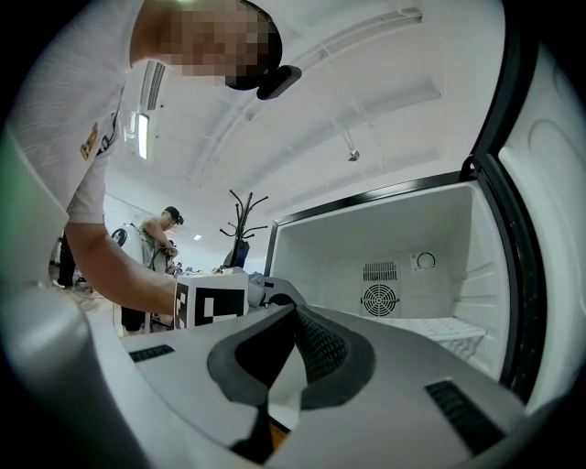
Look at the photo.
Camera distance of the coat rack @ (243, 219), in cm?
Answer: 111.3 cm.
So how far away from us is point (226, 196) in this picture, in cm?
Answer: 462.4 cm.
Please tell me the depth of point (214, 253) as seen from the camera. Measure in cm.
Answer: 595.0 cm.
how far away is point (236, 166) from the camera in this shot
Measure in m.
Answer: 3.405 m.
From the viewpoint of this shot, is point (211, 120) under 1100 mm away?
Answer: No.
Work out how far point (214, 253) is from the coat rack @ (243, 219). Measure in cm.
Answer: 593.5 cm.
